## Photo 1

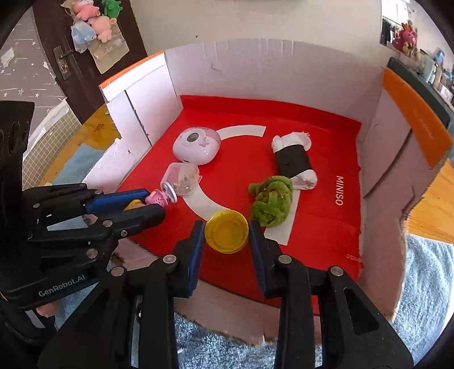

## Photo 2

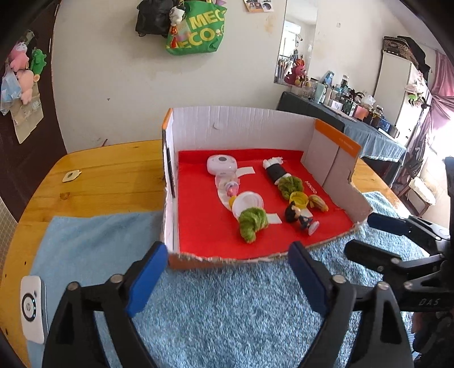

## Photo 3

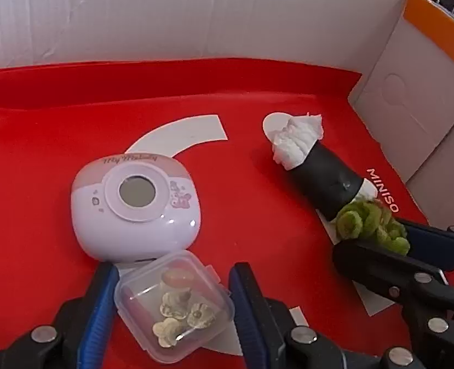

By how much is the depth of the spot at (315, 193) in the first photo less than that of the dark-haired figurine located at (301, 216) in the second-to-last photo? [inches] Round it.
3 inches
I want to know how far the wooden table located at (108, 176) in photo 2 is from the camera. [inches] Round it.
11 inches
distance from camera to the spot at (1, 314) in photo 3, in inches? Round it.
4 inches
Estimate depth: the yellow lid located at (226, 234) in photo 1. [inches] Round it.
5 inches
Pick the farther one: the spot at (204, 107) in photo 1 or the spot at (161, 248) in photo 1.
the spot at (204, 107) in photo 1
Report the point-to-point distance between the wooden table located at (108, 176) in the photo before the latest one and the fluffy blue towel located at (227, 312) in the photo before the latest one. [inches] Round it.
12 inches
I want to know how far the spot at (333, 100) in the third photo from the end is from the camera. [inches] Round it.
6 inches
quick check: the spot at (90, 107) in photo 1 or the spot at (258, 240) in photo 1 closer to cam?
the spot at (258, 240) in photo 1
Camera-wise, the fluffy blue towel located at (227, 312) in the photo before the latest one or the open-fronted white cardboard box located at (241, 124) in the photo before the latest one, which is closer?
the fluffy blue towel
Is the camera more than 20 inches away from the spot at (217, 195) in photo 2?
nope
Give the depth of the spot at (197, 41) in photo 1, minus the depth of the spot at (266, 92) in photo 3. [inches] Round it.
29 inches
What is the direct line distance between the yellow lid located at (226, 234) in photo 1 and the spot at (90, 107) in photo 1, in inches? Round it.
52 inches
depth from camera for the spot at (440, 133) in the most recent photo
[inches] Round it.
7 inches
